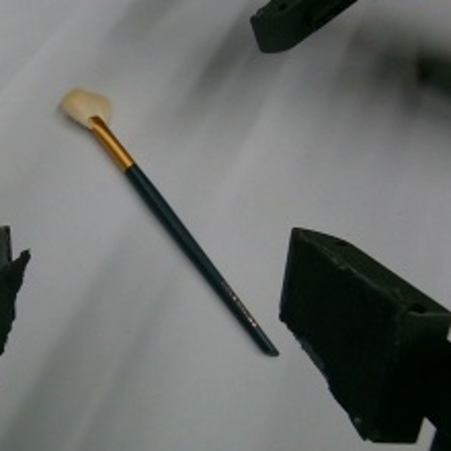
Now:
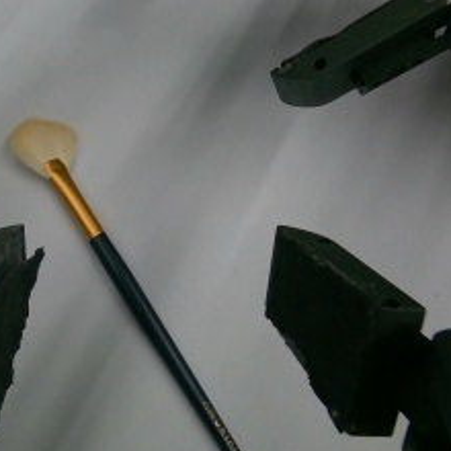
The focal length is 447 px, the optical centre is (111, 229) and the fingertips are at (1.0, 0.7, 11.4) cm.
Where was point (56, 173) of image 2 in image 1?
[98, 125]
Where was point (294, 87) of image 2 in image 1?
[267, 29]
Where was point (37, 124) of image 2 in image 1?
[82, 91]
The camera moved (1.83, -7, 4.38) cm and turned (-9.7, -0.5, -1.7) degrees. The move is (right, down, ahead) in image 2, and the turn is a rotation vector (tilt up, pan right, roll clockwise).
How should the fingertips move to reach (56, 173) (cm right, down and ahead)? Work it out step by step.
In image 1: (98, 125)
Lens distortion: small
Corrected for the turn = (98, 125) rotated by (9.7, 0.5, 1.7) degrees = (106, 41)
Shift in y = 41 - 173 = -132 px
Pixels from centre = 41 - 229 = -188 px
Depth = (focal length × move down - pixels from centre × move ahead) / shift = (447 × (-7) - (-188) × 4.38) / (-132) = (-3129 - (-823.44)) / (-132) = -2305.56 / (-132) = 17.5 cm
Right of the camera = (x - centre x) × depth / focal length = (56 - 111) × 17.5 / 447 = -2.2 cm
Down from the camera = (y - centre y) × depth / focal length = (173 - 229) × 17.5 / 447 = -2.2 cm
From the fingertips = (right, down, depth) - fingertips = (-2.2, -2.2, 17.5) - (1.0, 0.7, 11.4) = (-3.2, -2.9, 6.1) cm
Between the fingers? no
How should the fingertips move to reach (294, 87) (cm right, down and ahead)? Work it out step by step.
In image 1: (267, 29)
Lens distortion: small
Corrected for the turn = (267, 29) rotated by (9.7, 0.5, 1.7) degrees = (295, -66)
Shift in y = -66 - 87 = -153 px
Pixels from centre = -66 - 229 = -295 px
Depth = (focal length × move down - pixels from centre × move ahead) / shift = (447 × (-7) - (-295) × 4.38) / (-153) = (-3129 - (-1292.1)) / (-153) = -1836.9 / (-153) = 12.0 cm
Right of the camera = (x - centre x) × depth / focal length = (294 - 111) × 12.0 / 447 = 4.9 cm
Down from the camera = (y - centre y) × depth / focal length = (87 - 229) × 12.0 / 447 = -3.8 cm
From the fingertips = (right, down, depth) - fingertips = (4.9, -3.8, 12.0) - (1.0, 0.7, 11.4) = (3.9, -4.5, 0.6) cm
Between the fingers? no
